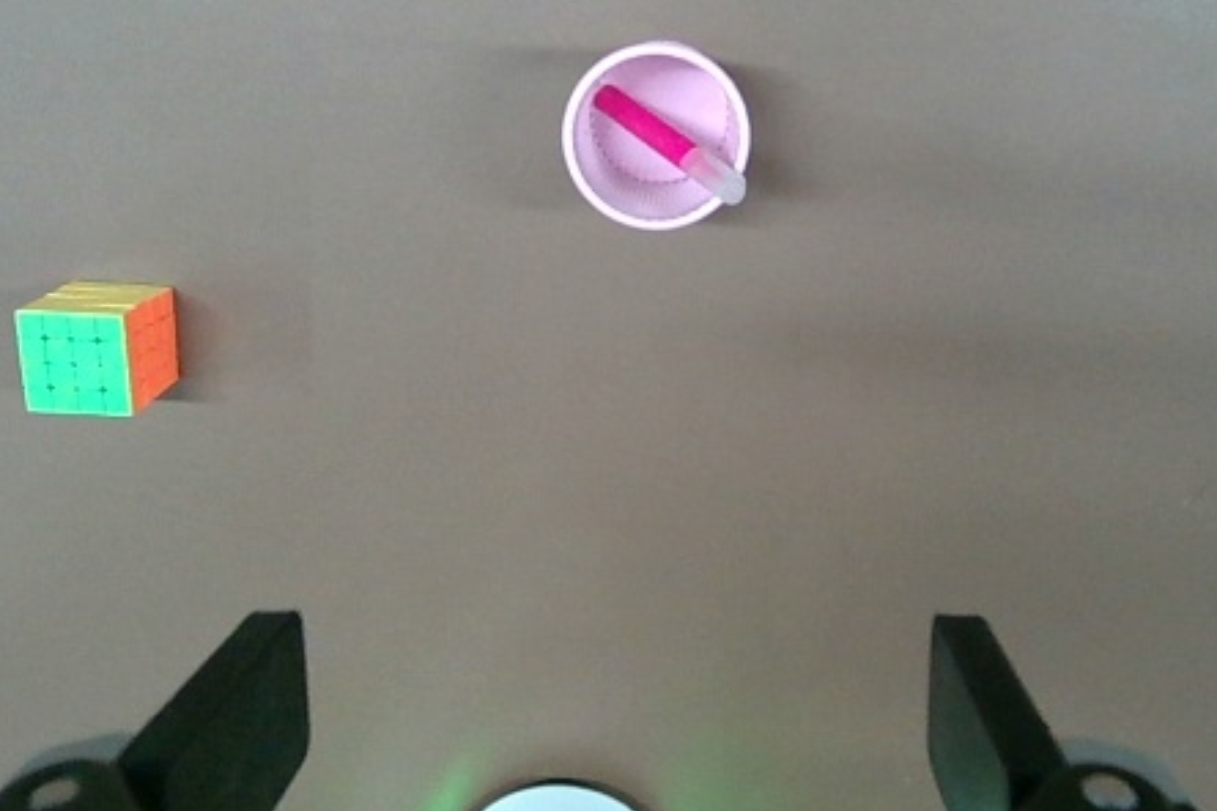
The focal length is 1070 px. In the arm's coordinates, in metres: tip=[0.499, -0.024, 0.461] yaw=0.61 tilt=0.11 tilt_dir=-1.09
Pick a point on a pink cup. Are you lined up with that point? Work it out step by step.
Pink cup: at (620, 190)
Going straight down, the gripper lands at: (680, 229)
Offset right in the image ≈ -0.029 m
Offset up in the image ≈ 0.030 m
Image right, in the arm's axes = (cos(yaw), sin(yaw)) = (cos(0.61), sin(0.61)) = (0.820, 0.573)
Image up, in the arm's axes = (-sin(yaw), cos(yaw)) = (-0.573, 0.820)
Move = offset right × image right + offset up × image up = -0.029 × (0.820, 0.573) + 0.030 × (-0.573, 0.820) = (-0.041, 0.008) m
Target = tip + move = (0.499, -0.024) + (-0.041, 0.008) = (0.458, -0.016) m
Length of the move = √((-0.041)² + 0.008²) = 0.042 m
Lined up (within 0.02 m)? 0.042 ≥ 0.02, so no
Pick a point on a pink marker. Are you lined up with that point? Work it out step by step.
Pink marker: at (648, 127)
Going straight down, the gripper lands at: (680, 229)
Offset right in the image ≈ -0.013 m
Offset up in the image ≈ 0.063 m
Image right, in the arm's axes = (cos(yaw), sin(yaw)) = (cos(0.61), sin(0.61)) = (0.820, 0.573)
Image up, in the arm's axes = (-sin(yaw), cos(yaw)) = (-0.573, 0.820)
Move = offset right × image right + offset up × image up = -0.013 × (0.820, 0.573) + 0.063 × (-0.573, 0.820) = (-0.047, 0.044) m
Target = tip + move = (0.499, -0.024) + (-0.047, 0.044) = (0.452, 0.020) m
Length of the move = √((-0.047)² + 0.044²) = 0.064 m
Lined up (within 0.02 m)? 0.064 ≥ 0.02, so no
